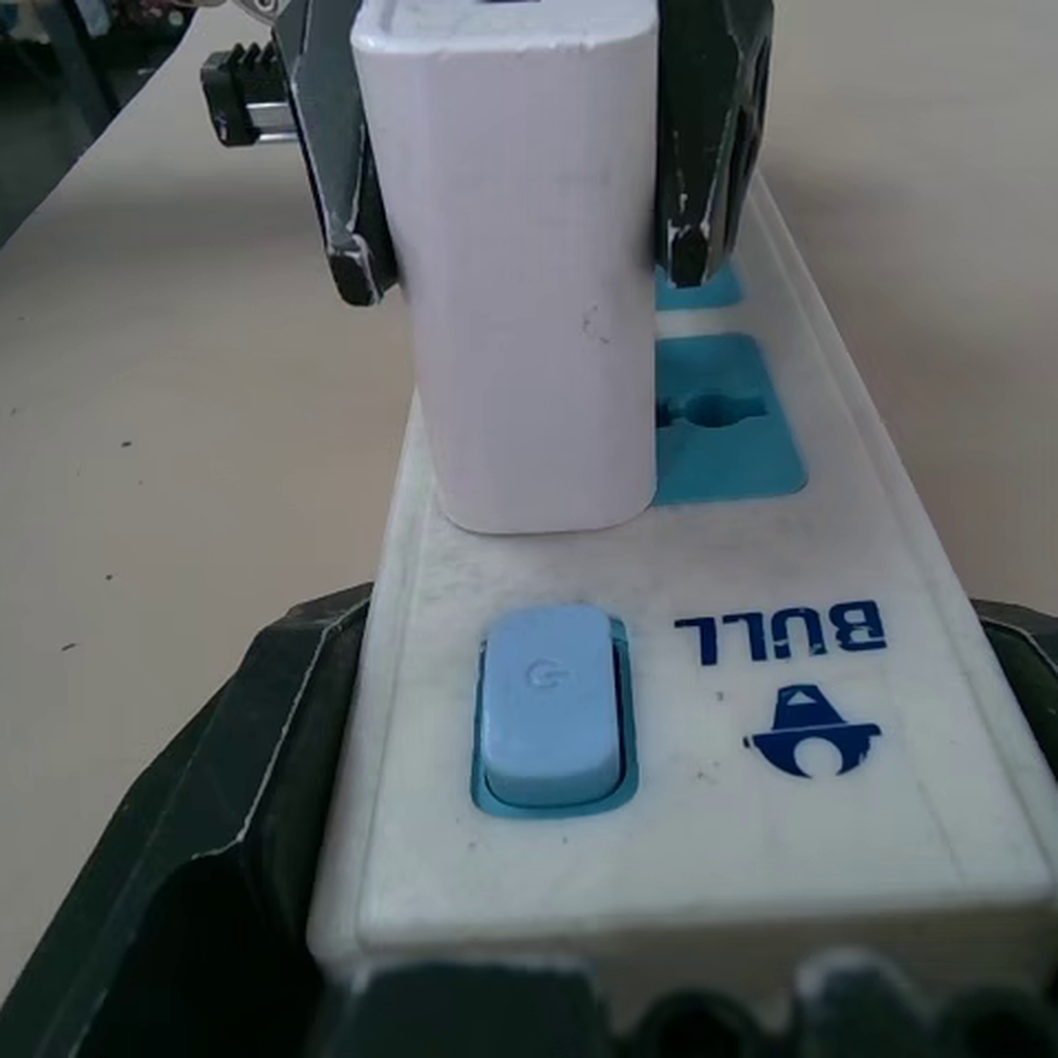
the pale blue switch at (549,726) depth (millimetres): 69
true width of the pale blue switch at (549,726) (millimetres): 11
